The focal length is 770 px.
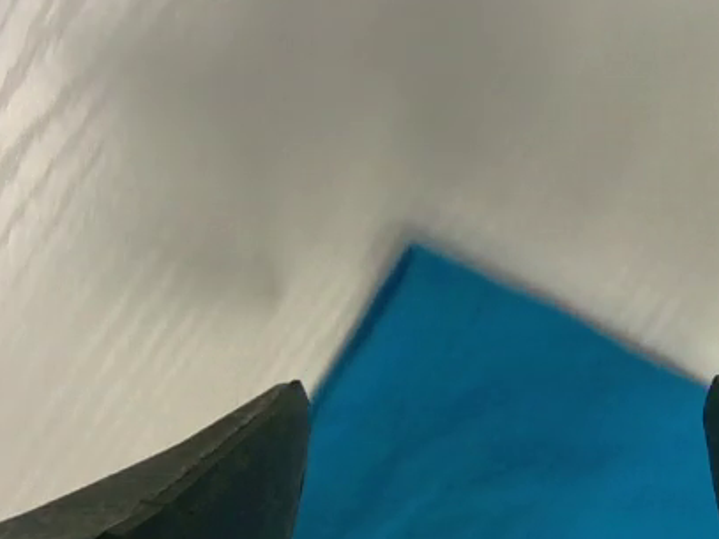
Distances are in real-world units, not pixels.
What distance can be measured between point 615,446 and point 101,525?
15.4 centimetres

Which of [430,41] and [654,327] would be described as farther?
[654,327]

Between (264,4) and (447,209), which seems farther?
(447,209)

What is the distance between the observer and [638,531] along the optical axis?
217 millimetres

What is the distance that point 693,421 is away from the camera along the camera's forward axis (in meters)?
0.203

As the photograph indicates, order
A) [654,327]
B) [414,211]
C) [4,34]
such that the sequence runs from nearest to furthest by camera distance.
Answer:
[4,34]
[414,211]
[654,327]

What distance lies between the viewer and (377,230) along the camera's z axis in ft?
0.551

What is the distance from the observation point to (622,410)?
19.8 centimetres

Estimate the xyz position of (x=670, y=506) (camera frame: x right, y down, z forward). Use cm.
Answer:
(9.3, 7.2, 21.5)

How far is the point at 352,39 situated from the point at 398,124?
1.9cm

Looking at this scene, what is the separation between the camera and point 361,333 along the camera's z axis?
17.8cm

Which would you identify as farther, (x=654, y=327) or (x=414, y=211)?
(x=654, y=327)

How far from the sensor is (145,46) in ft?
0.487

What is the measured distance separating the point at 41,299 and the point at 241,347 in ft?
0.128

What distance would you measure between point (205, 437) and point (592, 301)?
10.4 cm

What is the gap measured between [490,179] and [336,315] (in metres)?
0.046

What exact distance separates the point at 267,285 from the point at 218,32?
0.169ft

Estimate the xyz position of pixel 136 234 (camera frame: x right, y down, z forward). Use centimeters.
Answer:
(-4.2, -0.7, 16.2)

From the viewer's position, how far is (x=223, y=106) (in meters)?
0.154

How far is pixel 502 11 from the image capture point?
0.152 metres

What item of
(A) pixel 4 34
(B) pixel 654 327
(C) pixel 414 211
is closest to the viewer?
(A) pixel 4 34

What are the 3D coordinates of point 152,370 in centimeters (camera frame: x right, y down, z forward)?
(-4.3, 2.2, 17.5)

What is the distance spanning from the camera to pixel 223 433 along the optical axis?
117mm
